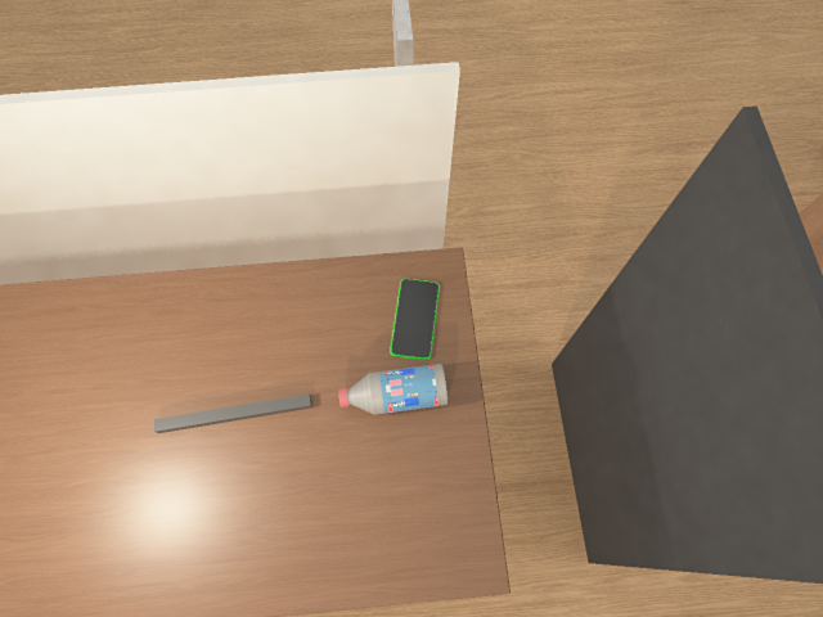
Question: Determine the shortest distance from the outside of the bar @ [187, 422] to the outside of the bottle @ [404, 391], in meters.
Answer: 0.050

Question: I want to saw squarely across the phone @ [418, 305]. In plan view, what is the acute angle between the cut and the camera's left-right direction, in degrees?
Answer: 8

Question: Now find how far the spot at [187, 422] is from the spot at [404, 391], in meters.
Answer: 0.355

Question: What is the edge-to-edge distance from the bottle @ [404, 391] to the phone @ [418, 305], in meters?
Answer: 0.026

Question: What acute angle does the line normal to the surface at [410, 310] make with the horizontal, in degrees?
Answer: 90

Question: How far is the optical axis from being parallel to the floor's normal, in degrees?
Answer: 22

